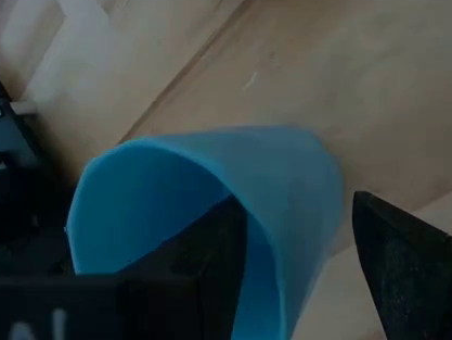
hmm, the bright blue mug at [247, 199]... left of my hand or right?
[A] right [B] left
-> B
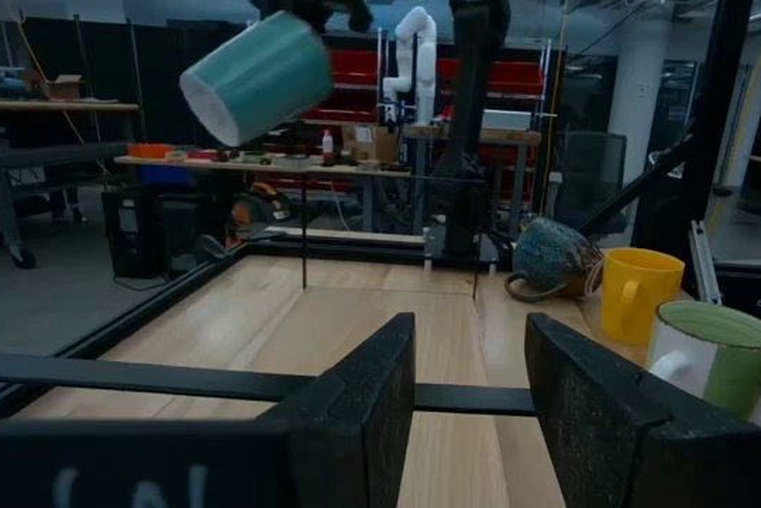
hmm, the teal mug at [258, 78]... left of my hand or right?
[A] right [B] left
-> B
